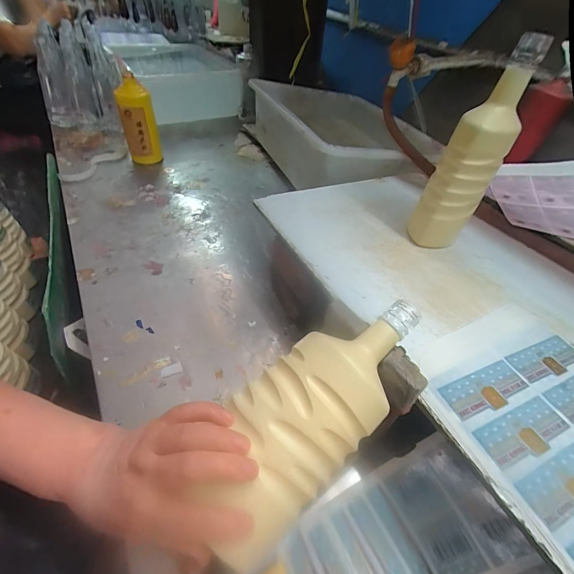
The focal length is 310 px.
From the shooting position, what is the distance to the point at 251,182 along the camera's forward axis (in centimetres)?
77.9

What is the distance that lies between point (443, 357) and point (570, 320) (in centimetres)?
20.1

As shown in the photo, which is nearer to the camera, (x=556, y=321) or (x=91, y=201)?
(x=556, y=321)

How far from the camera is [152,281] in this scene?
1.733ft

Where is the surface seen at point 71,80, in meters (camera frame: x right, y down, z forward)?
(-0.498, -0.477, 0.708)

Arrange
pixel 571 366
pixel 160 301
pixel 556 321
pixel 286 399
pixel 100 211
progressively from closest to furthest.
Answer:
pixel 286 399 → pixel 571 366 → pixel 556 321 → pixel 160 301 → pixel 100 211

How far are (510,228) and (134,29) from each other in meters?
1.03

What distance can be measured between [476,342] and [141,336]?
442 millimetres

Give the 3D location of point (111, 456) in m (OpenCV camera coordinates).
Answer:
(-0.141, 0.137, 0.247)

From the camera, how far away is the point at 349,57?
924 millimetres

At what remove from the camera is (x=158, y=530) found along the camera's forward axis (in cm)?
21.2

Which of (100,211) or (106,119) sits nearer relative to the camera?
(100,211)

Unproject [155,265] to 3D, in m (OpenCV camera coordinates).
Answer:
(-0.237, -0.039, 0.553)

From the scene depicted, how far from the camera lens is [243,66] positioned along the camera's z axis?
2.667ft

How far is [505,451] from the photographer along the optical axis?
0.26 m

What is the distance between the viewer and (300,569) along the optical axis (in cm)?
28.7

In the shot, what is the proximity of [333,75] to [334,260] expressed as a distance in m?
0.81

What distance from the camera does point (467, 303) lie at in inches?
15.53

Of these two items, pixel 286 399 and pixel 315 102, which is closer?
pixel 286 399

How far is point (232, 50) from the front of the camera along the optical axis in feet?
2.90

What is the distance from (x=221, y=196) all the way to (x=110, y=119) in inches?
15.56

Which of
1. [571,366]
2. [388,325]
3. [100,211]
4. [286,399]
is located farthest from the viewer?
[100,211]

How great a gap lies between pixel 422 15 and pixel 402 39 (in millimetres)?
155
